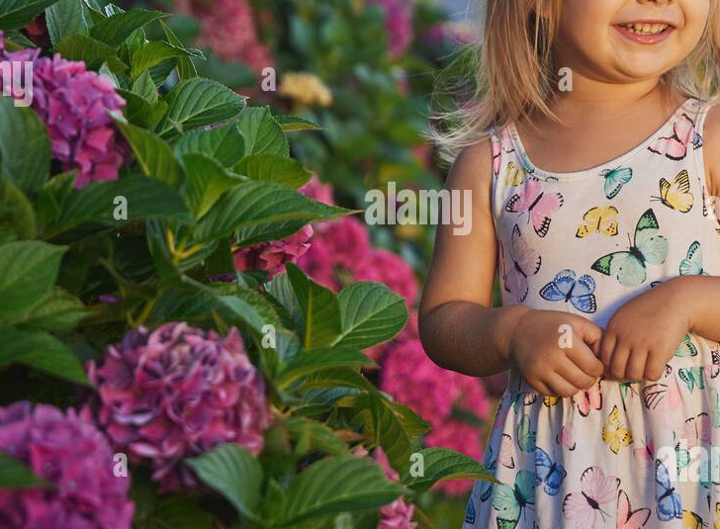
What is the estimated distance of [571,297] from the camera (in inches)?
79.0

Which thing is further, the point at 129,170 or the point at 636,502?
the point at 636,502

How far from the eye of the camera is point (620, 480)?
192 centimetres

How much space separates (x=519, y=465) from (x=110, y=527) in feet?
3.24

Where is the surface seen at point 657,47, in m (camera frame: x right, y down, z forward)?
(0.49, -0.35, 2.02)

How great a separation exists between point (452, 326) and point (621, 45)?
0.54 meters

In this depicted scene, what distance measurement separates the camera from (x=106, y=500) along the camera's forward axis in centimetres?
115

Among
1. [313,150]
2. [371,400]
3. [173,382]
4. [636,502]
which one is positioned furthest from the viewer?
[313,150]

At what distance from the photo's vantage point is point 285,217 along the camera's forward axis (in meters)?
1.43

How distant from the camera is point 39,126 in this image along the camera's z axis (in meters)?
1.32

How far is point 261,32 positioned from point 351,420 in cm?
275

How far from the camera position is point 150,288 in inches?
54.9

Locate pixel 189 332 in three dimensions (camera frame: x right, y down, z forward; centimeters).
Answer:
(-18, 7, 131)

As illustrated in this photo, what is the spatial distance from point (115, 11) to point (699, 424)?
1.10 m

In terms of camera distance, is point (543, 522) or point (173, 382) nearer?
point (173, 382)

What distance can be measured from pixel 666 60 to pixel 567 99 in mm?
200

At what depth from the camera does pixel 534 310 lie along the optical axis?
1924 mm

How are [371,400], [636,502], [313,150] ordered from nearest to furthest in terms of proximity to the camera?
[371,400] < [636,502] < [313,150]

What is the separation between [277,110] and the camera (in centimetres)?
387

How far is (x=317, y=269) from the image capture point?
3263mm

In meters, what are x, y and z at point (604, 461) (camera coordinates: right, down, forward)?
(0.38, 0.31, 1.93)

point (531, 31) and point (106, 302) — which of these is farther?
point (531, 31)

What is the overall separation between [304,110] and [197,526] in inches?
106
